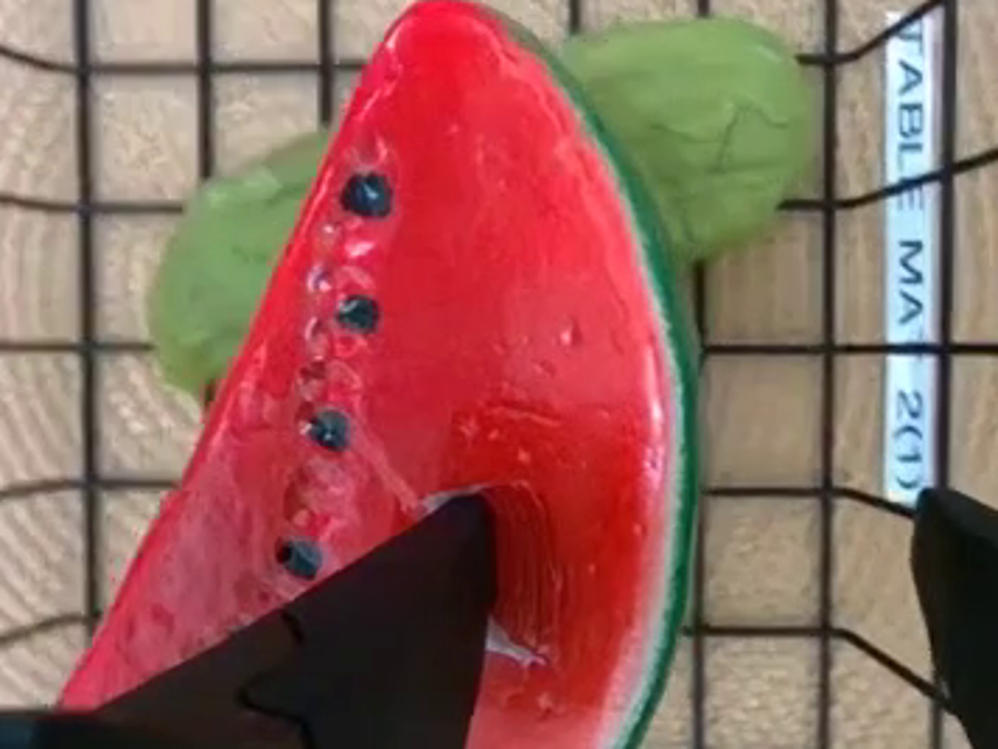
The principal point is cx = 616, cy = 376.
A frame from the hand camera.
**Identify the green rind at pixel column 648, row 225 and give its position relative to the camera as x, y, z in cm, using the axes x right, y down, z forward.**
[0.4, -1.7, 10.1]

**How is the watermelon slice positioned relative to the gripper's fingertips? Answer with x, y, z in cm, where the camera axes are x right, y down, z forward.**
[-2.7, -2.1, -0.6]

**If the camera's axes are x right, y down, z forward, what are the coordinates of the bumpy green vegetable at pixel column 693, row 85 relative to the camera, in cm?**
[1.2, -4.7, 14.6]

